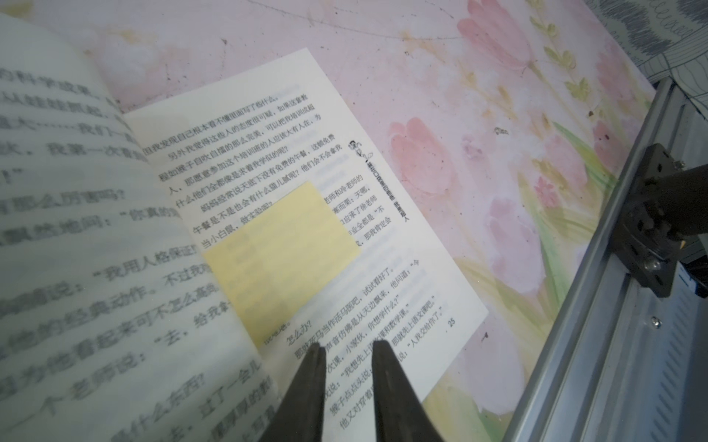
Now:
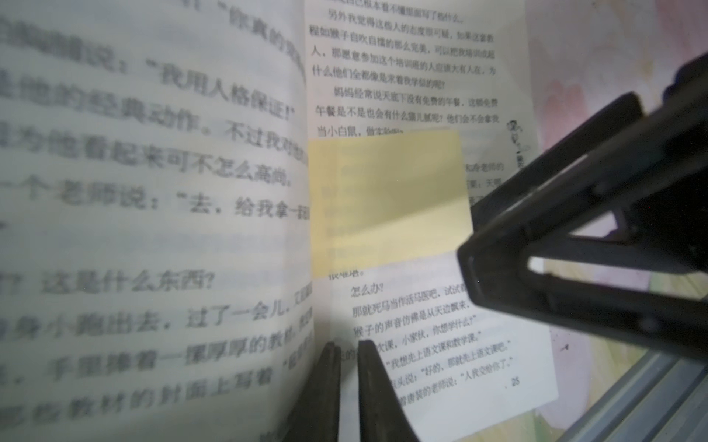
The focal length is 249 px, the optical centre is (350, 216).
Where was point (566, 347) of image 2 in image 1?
[485, 335]
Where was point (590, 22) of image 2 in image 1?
[407, 68]
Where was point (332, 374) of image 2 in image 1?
on the gripper
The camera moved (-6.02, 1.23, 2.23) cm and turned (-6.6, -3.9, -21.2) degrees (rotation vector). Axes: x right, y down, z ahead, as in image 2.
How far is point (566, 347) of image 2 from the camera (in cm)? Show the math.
Same point in image 1: (485, 335)
Lens distortion: small, but non-square pixels can throw off triangulation
Depth ≈ 15.4 cm
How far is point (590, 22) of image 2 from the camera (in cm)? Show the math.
Same point in image 1: (407, 68)
Lens distortion: small, but non-square pixels can throw off triangulation
Depth ≈ 17.0 cm
